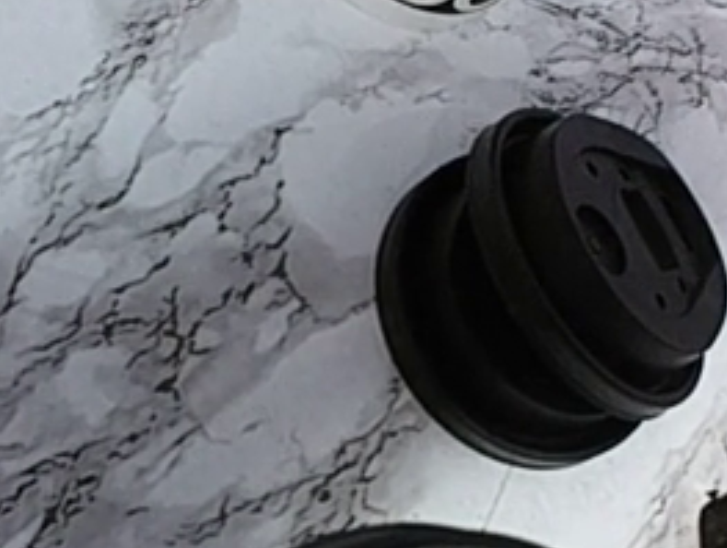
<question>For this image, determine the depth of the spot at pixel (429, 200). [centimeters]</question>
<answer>roughly 24 cm</answer>
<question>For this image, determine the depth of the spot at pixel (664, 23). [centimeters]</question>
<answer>roughly 33 cm</answer>
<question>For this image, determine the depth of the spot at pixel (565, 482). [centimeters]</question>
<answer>roughly 24 cm</answer>
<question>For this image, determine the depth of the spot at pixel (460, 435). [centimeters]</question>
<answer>roughly 23 cm</answer>
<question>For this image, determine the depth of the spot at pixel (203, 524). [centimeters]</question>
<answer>roughly 20 cm</answer>
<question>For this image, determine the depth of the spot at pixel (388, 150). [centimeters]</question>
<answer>roughly 26 cm</answer>
